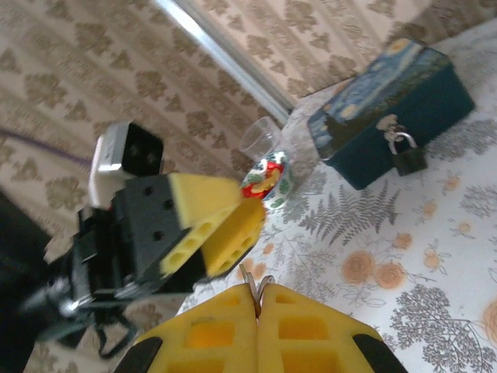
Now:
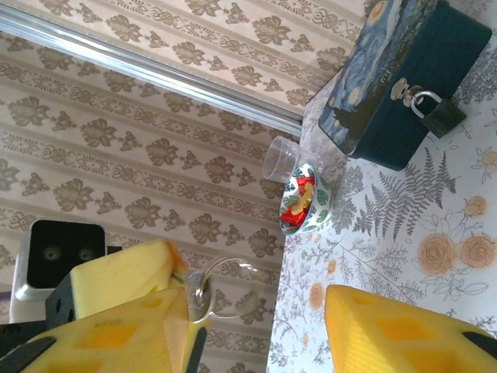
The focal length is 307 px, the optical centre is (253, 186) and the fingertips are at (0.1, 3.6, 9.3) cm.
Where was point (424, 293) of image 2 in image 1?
[335, 294]
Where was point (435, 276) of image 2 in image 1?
[349, 284]
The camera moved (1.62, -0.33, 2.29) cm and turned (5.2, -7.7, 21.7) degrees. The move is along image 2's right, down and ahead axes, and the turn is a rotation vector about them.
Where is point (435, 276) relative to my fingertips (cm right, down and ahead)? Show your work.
In image 1: (349, 284)
Lens distortion: small
Corrected for the turn = (349, 284) rotated by (-5.2, 7.7, -21.7) degrees = (438, 267)
Disparity in y = 267 - 276 = -9 px, too small to triangulate
Estimated depth ≈ 28.6 cm
Right of the camera ≈ 17.2 cm
Down from the camera ≈ 8.5 cm
From the fingertips = (right, down, depth) - fingertips = (17.2, 8.5, 28.6) - (0.1, 3.6, 9.3) = (17.1, 4.9, 19.3) cm
If I closed now, would that point be between the fingertips? no
